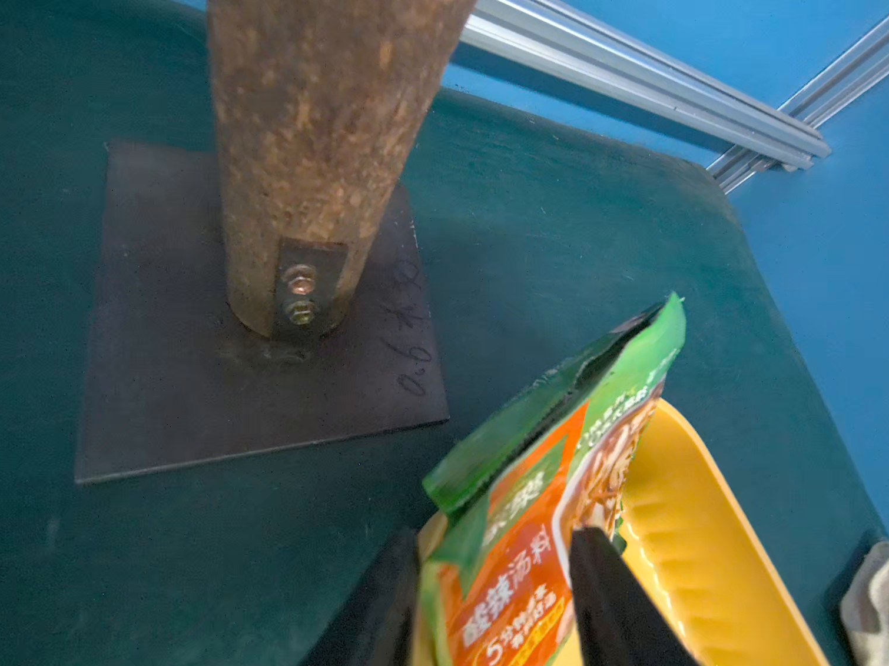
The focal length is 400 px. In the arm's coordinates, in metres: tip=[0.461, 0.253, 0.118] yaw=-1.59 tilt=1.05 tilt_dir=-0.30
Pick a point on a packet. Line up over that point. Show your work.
Packet: at (528, 481)
Where the gripper would land: (477, 558)
Gap right in the picture ~ 0.014 m
Gap up in the picture ~ 0.018 m
Picture right, in the arm's axes = (cos(yaw), sin(yaw)) = (cos(-1.59), sin(-1.59)) = (-0.019, -1.000)
Picture up, in the arm's axes = (-sin(yaw), cos(yaw)) = (1.000, -0.019)
Move = gap right * picture right + gap up * picture up = 0.014 * (-0.019, -1.000) + 0.018 * (1.000, -0.019) = (0.018, -0.014) m
Target = tip + move = (0.461, 0.253) + (0.018, -0.014) = (0.479, 0.239) m
Length of the move = sqrt(0.018**2 + (-0.014)**2) = 0.023 m
Already lined up (within 0.02 m)? 0.023 >= 0.02, so no
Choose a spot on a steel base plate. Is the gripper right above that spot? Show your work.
Steel base plate: at (195, 393)
Where the gripper would land: (477, 558)
Gap right in the picture ~ -0.091 m
Gap up in the picture ~ 0.057 m
Picture right, in the arm's axes = (cos(yaw), sin(yaw)) = (cos(-1.59), sin(-1.59)) = (-0.019, -1.000)
Picture up, in the arm's axes = (-sin(yaw), cos(yaw)) = (1.000, -0.019)
Move = gap right * picture right + gap up * picture up = -0.091 * (-0.019, -1.000) + 0.057 * (1.000, -0.019) = (0.059, 0.090) m
Target = tip + move = (0.461, 0.253) + (0.059, 0.090) = (0.520, 0.343) m
Length of the move = sqrt(0.059**2 + 0.090**2) = 0.108 m
Lined up (within 0.02 m)? 0.108 >= 0.02, so no
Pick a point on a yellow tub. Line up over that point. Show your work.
Yellow tub: at (697, 560)
Where the gripper would land: (477, 558)
Gap right in the picture ~ 0.160 m
Gap up in the picture ~ 0.004 m
Picture right, in the arm's axes = (cos(yaw), sin(yaw)) = (cos(-1.59), sin(-1.59)) = (-0.019, -1.000)
Picture up, in the arm's axes = (-sin(yaw), cos(yaw)) = (1.000, -0.019)
Move = gap right * picture right + gap up * picture up = 0.160 * (-0.019, -1.000) + 0.004 * (1.000, -0.019) = (0.001, -0.160) m
Target = tip + move = (0.461, 0.253) + (0.001, -0.160) = (0.462, 0.093) m
Length of the move = sqrt(0.001**2 + (-0.160)**2) = 0.160 m
Already lined up (within 0.02 m)? 0.160 >= 0.02, so no
